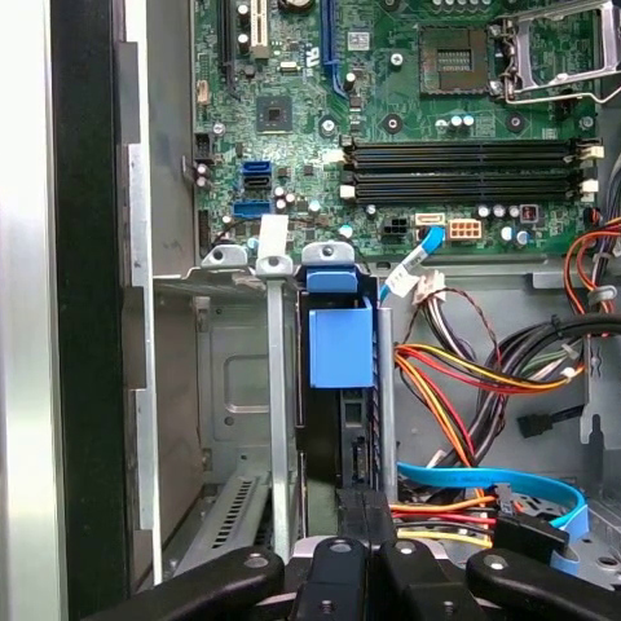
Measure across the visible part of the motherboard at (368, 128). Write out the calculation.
Real size ~ 24.7 cm
Opposite edges: (193, 128), (595, 128)
Size in pixels = 595 - 193 = 402 px
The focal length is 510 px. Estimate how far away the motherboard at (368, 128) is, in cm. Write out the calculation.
Distance = focal length * real size / size in pixels = 510 * 24.7 / 402 = 31.3 cm
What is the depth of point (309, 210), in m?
0.305
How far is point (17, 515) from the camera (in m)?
0.331
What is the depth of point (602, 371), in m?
0.271
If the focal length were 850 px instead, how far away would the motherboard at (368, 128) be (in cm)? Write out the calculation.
Distance = focal length * real size / size in pixels = 850 * 24.7 / 402 = 52.2 cm
